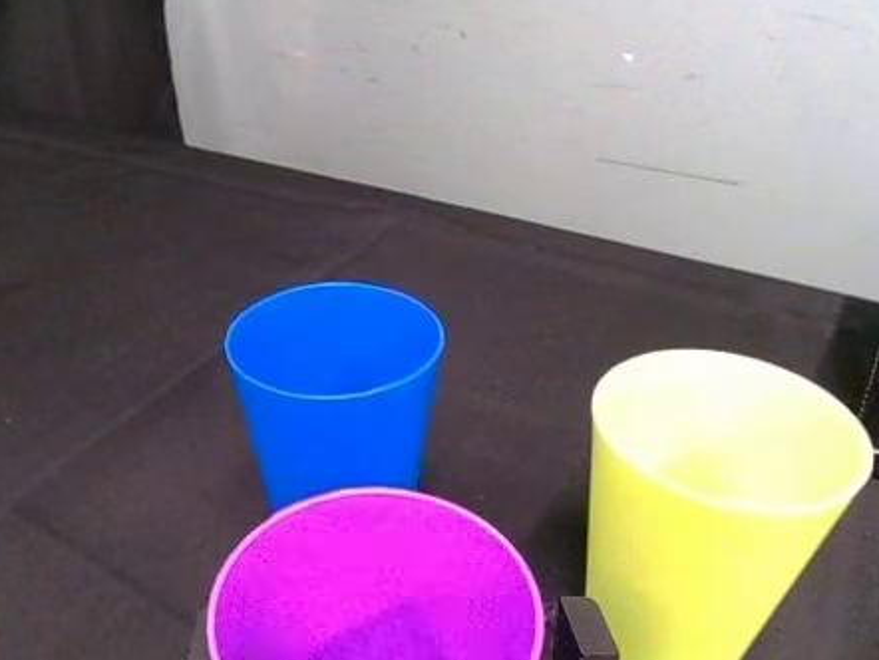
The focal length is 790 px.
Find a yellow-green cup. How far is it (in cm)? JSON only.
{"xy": [730, 462], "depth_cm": 22.1}
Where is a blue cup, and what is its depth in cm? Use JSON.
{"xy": [333, 358], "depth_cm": 26.8}
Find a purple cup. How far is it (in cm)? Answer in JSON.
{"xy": [376, 613], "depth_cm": 18.3}
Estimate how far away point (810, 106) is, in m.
0.589
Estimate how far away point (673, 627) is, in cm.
20.0
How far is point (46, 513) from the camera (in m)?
0.288
